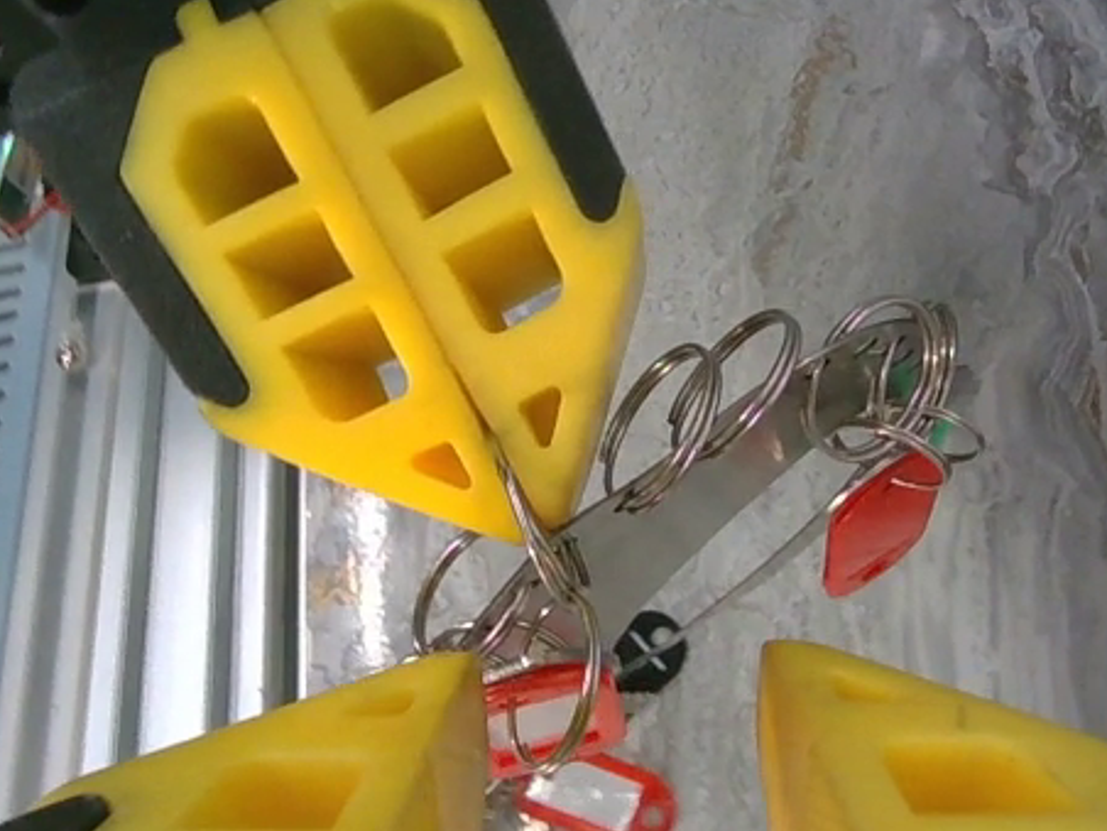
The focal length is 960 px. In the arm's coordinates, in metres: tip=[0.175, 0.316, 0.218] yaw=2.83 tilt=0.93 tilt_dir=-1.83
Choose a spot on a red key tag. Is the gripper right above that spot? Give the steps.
Red key tag: pixel (613, 802)
Spot straight below the gripper: (676, 788)
Offset right in the image ≈ -0.018 m
Offset up in the image ≈ -0.004 m
Image right, in the arm's axes = (cos(yaw), sin(yaw)) = (cos(2.83), sin(2.83)) = (-0.952, 0.307)
Image up, in the arm's axes = (-sin(yaw), cos(yaw)) = (-0.307, -0.952)
Move = offset right × image right + offset up × image up = -0.018 × (-0.952, 0.307) + (-0.004) × (-0.307, -0.952) = (0.018, -0.002) m
New position = tip + move = (0.175, 0.316) + (0.018, -0.002) = (0.193, 0.314) m
Length of the move = √(0.018² + (-0.002)²) = 0.018 m
Lined up (within 0.02 m)? 0.018 < 0.02, so yes
